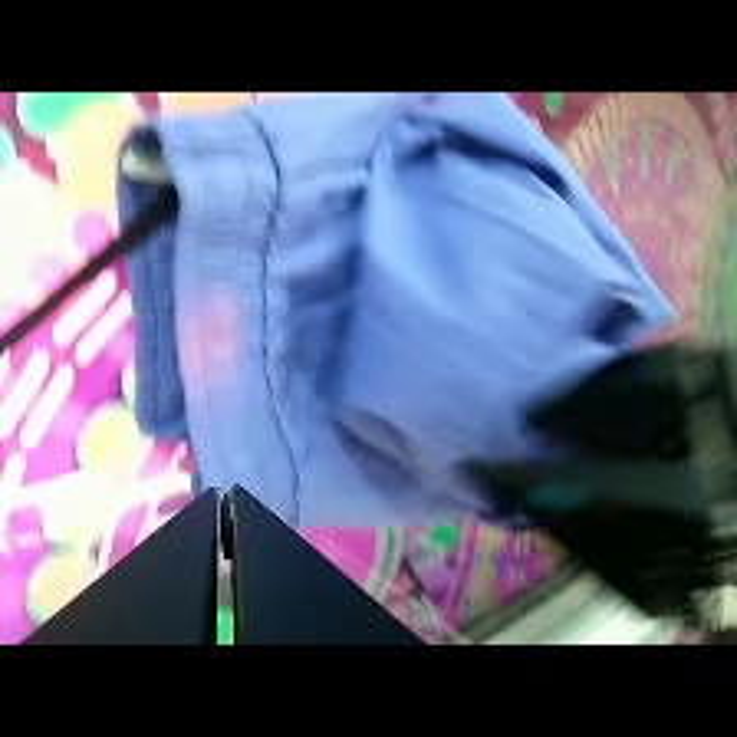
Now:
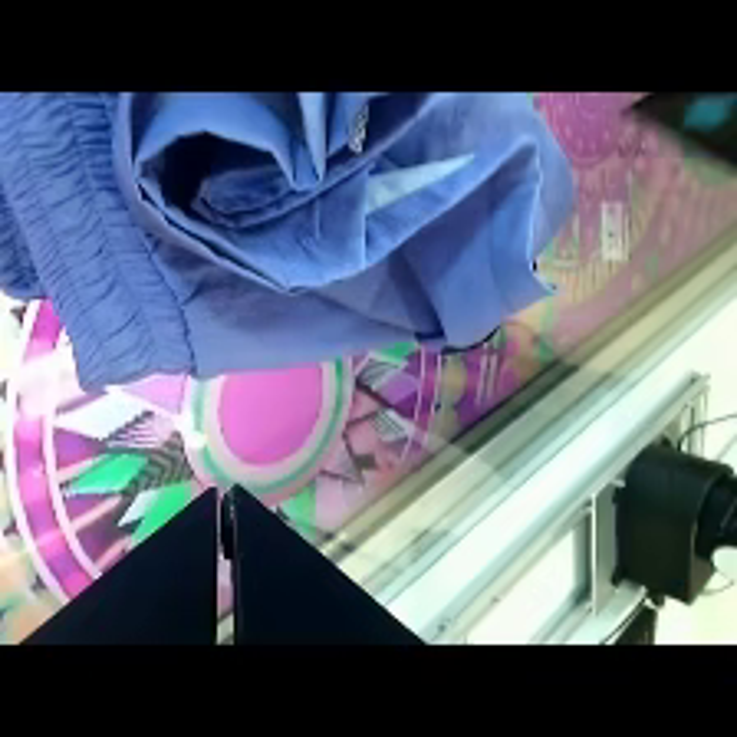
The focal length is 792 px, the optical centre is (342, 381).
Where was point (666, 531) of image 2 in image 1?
out of view
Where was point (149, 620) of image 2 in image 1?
on the gripper
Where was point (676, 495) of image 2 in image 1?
out of view
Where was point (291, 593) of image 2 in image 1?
on the gripper
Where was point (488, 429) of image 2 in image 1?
[510, 628]
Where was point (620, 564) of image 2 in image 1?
out of view
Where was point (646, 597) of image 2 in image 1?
out of view
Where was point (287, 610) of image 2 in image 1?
on the gripper
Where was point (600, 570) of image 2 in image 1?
out of view
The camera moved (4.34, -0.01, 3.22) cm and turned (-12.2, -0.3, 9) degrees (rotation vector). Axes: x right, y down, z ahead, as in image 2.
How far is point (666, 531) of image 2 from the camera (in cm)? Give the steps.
Same point in image 1: out of view, so can't triangulate
Depth ≈ 77.1 cm
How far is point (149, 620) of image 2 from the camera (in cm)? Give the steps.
Same point in image 1: it moves with the camera, so can't triangulate
Depth ≈ 10.3 cm
